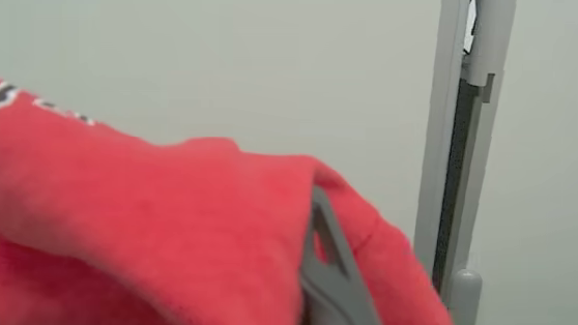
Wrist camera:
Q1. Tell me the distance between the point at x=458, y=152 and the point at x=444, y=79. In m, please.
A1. approx. 0.094 m

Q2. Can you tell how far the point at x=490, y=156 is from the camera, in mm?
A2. approx. 602 mm

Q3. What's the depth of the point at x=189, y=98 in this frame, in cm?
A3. approx. 56.6 cm

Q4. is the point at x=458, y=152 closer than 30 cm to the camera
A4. no

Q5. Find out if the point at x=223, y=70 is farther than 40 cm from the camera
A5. yes

